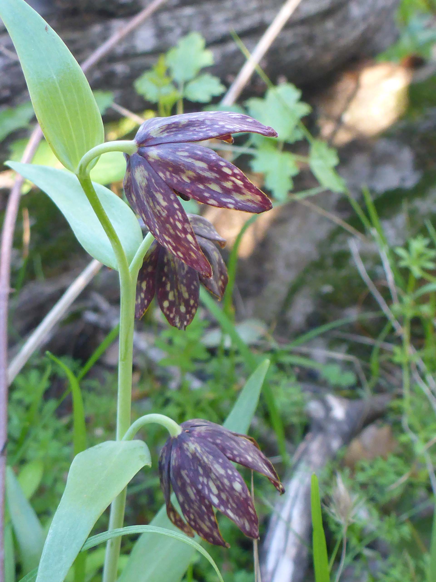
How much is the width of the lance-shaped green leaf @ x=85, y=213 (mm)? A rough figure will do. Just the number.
14
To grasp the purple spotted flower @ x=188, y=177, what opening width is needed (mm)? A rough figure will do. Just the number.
33
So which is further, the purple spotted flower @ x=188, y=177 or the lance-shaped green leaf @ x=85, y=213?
lance-shaped green leaf
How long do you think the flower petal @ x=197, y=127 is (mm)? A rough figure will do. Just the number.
30
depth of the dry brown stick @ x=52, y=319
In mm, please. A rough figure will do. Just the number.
244
